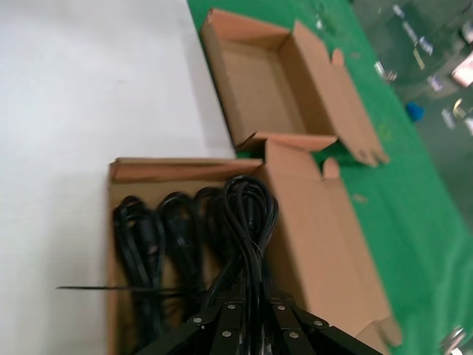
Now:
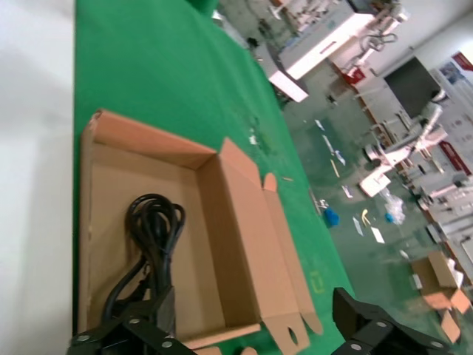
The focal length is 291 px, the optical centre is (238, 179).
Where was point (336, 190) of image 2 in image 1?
[422, 86]
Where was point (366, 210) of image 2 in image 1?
[459, 100]
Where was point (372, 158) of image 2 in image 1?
[470, 40]
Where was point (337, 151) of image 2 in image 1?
[422, 38]
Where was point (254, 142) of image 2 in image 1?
[320, 26]
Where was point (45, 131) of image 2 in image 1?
[182, 30]
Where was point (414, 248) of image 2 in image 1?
out of view
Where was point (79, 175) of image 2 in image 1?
[207, 56]
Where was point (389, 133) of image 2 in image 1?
out of view
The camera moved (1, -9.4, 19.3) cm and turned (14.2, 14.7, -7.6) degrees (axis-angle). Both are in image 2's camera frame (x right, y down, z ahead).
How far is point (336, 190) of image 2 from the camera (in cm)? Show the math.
Match in image 1: (422, 86)
Lens distortion: small
Corrected for the turn = (422, 86) rotated by (-14.2, -14.7, 7.6) degrees = (330, 184)
Parallax in x = 330 - 336 = -6 px, too small to triangulate
Depth ≈ 316.8 cm
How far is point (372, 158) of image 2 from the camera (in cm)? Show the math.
Match in image 1: (470, 40)
Lens distortion: small
Corrected for the turn = (470, 40) rotated by (-14.2, -14.7, 7.6) degrees = (365, 154)
Parallax in x = 365 - 372 = -7 px, too small to triangulate
Depth ≈ 515.4 cm
